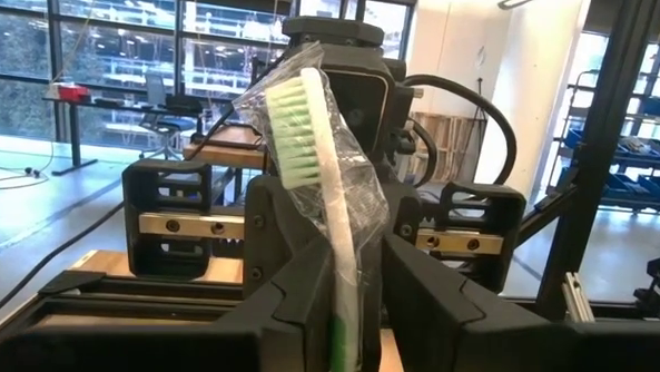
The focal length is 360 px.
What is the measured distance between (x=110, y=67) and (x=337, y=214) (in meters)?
4.809

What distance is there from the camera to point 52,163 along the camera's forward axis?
3755mm

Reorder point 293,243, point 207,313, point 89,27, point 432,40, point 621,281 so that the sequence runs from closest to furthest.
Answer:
point 293,243, point 207,313, point 621,281, point 89,27, point 432,40

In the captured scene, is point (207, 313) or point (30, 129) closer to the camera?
point (207, 313)

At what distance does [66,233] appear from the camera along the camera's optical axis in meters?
2.479

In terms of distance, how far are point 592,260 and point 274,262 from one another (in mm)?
3828

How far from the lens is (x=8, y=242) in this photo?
89.28 inches

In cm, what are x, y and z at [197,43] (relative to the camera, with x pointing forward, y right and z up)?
(406.6, -150.8, 161.5)

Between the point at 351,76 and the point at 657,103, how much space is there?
19.133 ft

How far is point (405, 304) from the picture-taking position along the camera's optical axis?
0.082 meters

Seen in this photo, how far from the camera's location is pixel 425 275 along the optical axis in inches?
3.02

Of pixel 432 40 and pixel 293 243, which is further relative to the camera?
pixel 432 40

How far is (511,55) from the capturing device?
429.3cm

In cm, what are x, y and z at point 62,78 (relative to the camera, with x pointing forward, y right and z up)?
(395.9, -299.1, 120.2)

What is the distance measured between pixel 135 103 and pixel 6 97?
145.3cm

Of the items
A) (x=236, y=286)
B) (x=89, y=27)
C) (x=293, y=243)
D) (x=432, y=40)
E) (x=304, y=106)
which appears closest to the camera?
(x=304, y=106)

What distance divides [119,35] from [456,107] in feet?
14.060

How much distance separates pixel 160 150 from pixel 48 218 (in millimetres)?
1605

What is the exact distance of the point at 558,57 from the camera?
3930 mm

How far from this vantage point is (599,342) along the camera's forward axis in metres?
0.036

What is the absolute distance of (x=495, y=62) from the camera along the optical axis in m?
4.674

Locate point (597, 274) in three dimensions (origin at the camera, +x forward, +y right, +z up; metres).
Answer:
(2.843, 2.113, -0.700)

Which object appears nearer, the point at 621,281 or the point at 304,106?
the point at 304,106
